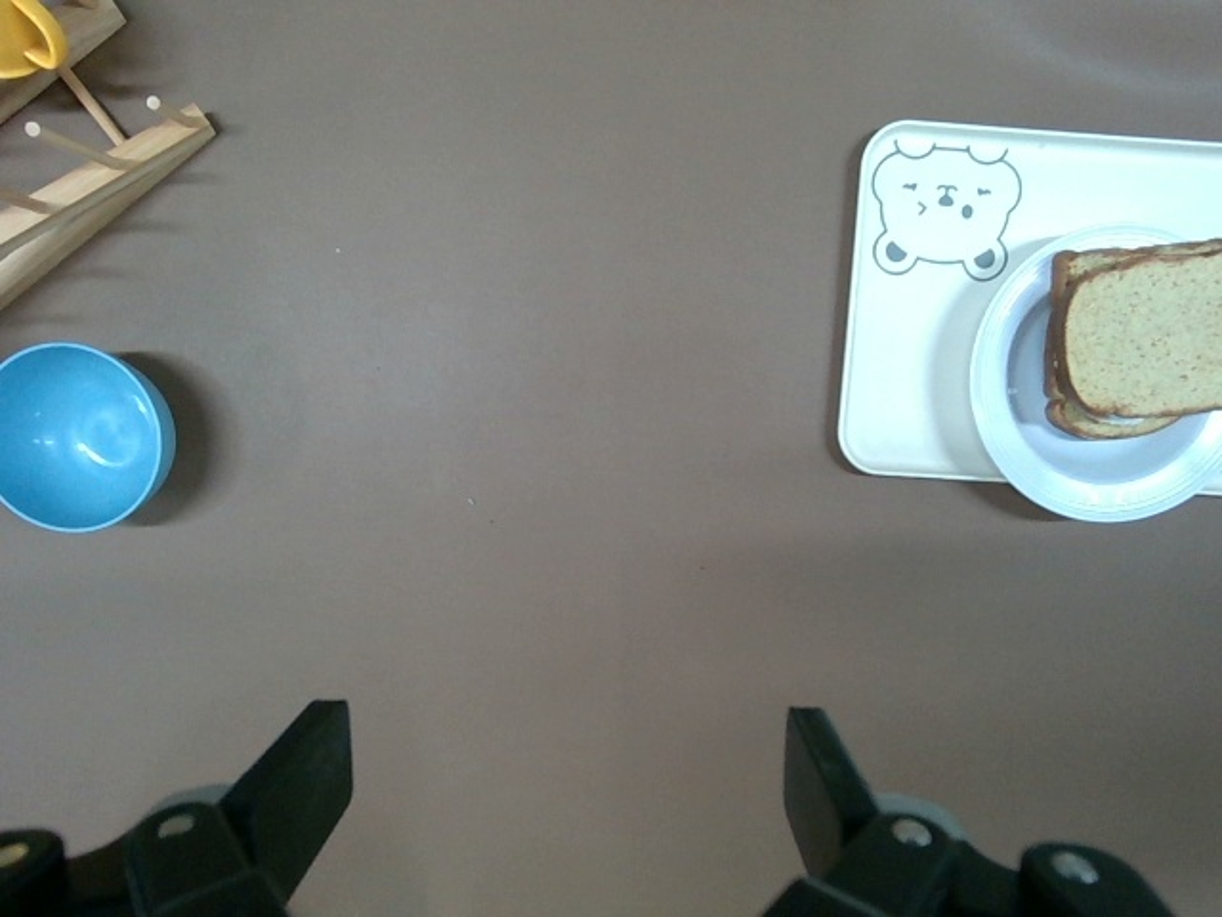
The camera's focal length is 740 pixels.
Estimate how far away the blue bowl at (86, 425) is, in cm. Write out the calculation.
Physical span ≈ 13.3 cm
Opposite edges: (87, 346), (87, 530)
Span in pixels = 530 − 346 = 184 px
Depth = focal length × physical span ÷ span in pixels = 740 × 13.3 ÷ 184 = 53.5 cm
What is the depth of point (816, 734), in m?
0.14
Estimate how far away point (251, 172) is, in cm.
55.6
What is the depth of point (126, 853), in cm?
9.9
